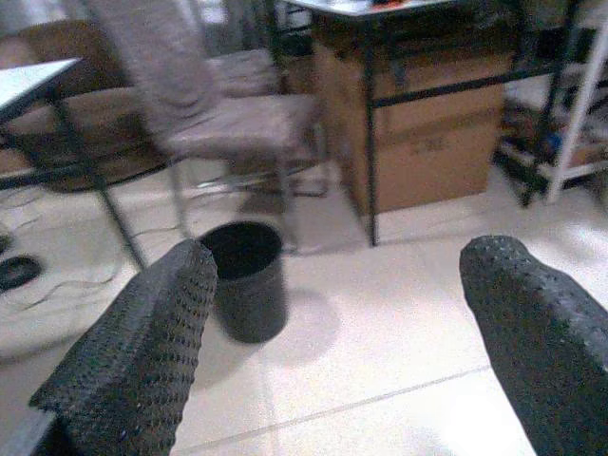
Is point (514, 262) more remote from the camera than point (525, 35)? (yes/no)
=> no
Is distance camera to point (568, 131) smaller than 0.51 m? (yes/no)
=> no
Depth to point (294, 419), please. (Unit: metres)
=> approximately 0.821 m
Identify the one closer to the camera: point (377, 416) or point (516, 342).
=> point (516, 342)
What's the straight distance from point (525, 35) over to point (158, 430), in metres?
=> approximately 1.267 m
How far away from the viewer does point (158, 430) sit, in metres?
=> approximately 0.066 m
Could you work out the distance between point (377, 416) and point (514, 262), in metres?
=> approximately 0.831 m
